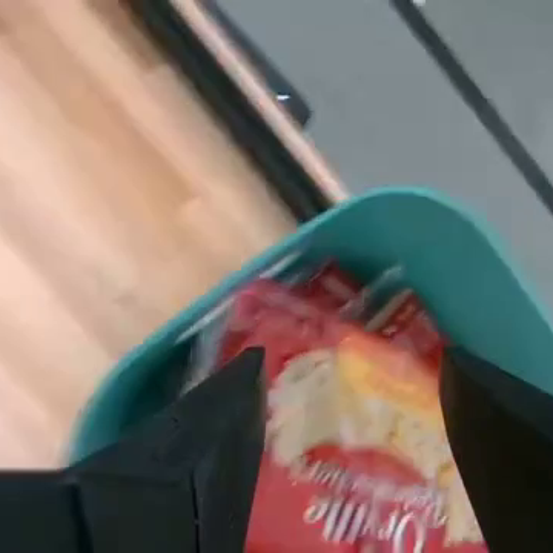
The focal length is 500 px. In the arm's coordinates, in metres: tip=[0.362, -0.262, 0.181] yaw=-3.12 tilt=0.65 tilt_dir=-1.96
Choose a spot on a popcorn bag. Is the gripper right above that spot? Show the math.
Popcorn bag: pixel (361, 490)
Where the gripper would land: (277, 378)
Gap right in the picture ≈ 0.031 m
Gap up in the picture ≈ -0.040 m
Picture right, in the arm's axes = (cos(yaw), sin(yaw)) = (cos(-3.12), sin(-3.12)) = (-1.000, -0.022)
Picture up, in the arm's axes = (-sin(yaw), cos(yaw)) = (0.022, -1.000)
Move = gap right · picture right + gap up · picture up = 0.031 · (-1.000, -0.022) + (-0.040) · (0.022, -1.000) = (-0.032, 0.039) m
Goal = tip + move = (0.362, -0.262) + (-0.032, 0.039) = (0.330, -0.223) m
Length of the move = √((-0.032)² + 0.039²) = 0.050 m
Lined up (within 0.02 m)? 0.050 ≥ 0.02, so no
